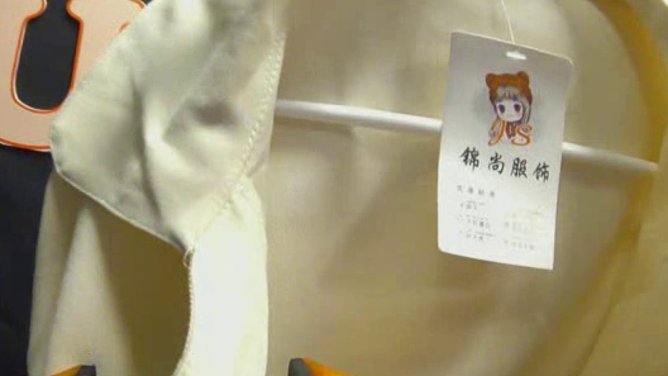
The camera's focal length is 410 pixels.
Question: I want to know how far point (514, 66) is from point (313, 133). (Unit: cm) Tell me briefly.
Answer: It comes to 8.3 centimetres.

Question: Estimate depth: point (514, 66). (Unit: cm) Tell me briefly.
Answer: It's roughly 13.3 centimetres from the lens.

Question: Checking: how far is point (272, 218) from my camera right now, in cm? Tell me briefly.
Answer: 14.9 centimetres from the camera.

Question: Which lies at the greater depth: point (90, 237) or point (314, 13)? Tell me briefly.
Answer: Farther: point (314, 13)

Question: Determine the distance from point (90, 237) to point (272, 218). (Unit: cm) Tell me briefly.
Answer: Estimated: 6.8 centimetres.

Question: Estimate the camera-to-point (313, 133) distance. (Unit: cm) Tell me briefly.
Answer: I'd estimate 14.9 centimetres.

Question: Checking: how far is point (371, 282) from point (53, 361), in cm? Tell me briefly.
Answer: Roughly 13.1 centimetres.

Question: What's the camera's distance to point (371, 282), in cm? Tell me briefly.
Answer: Close to 15.3 centimetres.

